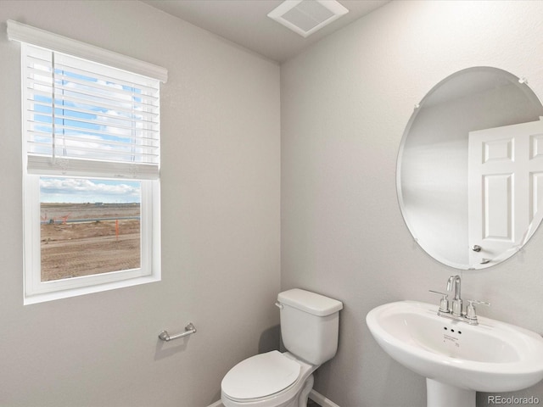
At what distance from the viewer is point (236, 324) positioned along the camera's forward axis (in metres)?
2.04

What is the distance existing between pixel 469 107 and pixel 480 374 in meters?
1.11

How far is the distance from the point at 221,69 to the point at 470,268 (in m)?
1.82

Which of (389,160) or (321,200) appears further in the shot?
(321,200)

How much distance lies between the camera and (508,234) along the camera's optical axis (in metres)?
1.24

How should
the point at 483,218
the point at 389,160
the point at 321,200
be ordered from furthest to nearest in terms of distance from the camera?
the point at 321,200
the point at 389,160
the point at 483,218

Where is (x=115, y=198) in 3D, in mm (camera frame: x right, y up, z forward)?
(-887, 27, 1671)

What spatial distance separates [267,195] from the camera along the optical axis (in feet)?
7.27

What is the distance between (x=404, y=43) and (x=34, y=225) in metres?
2.07

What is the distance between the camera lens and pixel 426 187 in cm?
151

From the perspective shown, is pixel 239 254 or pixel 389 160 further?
pixel 239 254

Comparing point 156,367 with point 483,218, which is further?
point 156,367

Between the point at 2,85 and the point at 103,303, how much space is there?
1087 mm

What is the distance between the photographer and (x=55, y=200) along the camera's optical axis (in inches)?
58.2

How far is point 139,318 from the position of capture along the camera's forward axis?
5.29 feet

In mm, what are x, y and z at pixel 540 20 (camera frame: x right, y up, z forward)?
(1053, 717, 1149)

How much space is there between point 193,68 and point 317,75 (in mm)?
819

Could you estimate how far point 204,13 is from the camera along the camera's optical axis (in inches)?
67.2

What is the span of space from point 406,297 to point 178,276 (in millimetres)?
1292

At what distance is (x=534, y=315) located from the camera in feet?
3.83

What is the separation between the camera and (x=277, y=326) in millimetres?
2295

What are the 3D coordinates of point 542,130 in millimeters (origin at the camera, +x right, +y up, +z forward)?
(1077, 292, 1165)

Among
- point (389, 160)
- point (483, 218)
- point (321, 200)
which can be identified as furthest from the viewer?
point (321, 200)
